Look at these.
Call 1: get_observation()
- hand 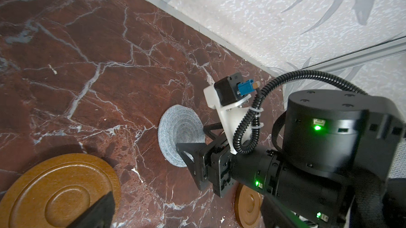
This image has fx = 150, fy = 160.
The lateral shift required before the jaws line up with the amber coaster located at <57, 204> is 14.3 cm to the left.
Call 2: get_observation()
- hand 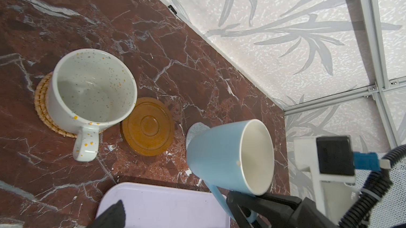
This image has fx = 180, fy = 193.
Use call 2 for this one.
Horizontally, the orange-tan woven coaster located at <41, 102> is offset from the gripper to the left.
